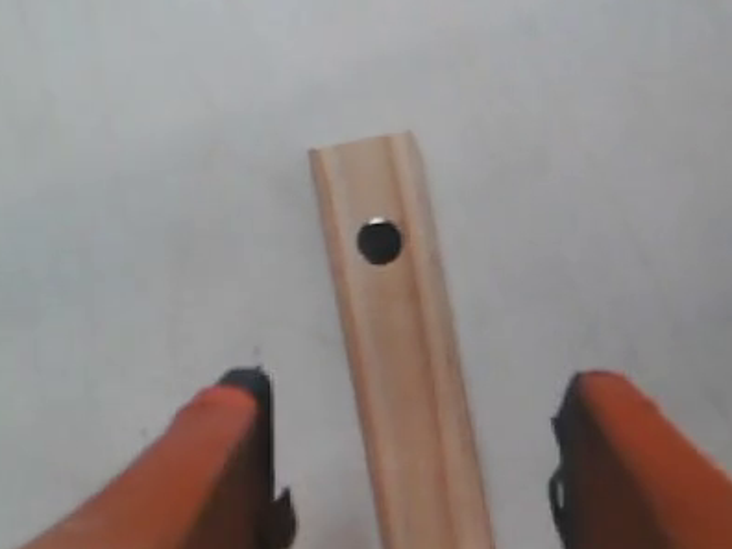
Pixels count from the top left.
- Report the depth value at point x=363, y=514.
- 16.3 cm
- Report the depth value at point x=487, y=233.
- 15.7 cm
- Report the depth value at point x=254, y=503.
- 10.7 cm
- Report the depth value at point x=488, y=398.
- 16.0 cm
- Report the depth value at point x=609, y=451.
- 9.8 cm
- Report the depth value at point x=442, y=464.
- 15.4 cm
